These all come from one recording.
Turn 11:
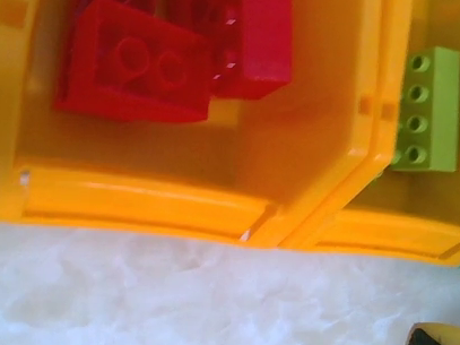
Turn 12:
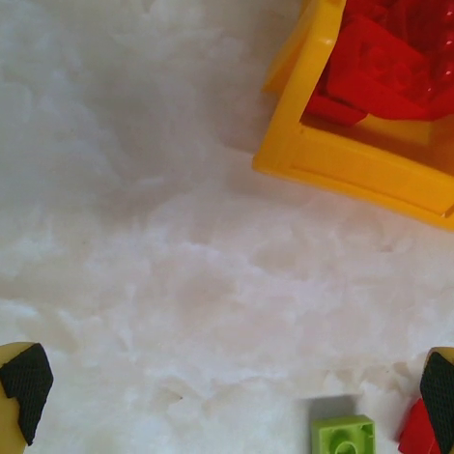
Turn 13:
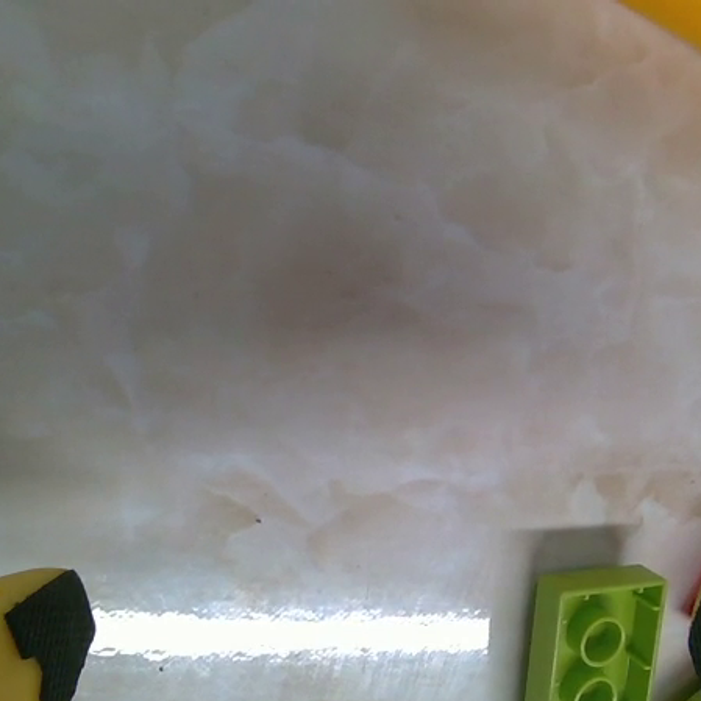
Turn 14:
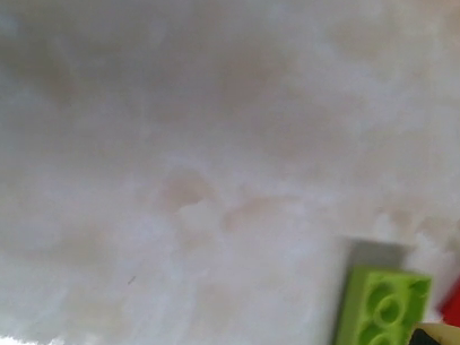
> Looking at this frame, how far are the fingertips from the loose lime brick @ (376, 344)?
Something like 122 millimeters.
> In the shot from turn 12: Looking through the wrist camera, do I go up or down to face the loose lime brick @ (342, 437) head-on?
Down from the camera's view.
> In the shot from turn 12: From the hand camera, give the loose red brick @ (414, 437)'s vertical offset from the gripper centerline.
Should be 120 millimeters down.
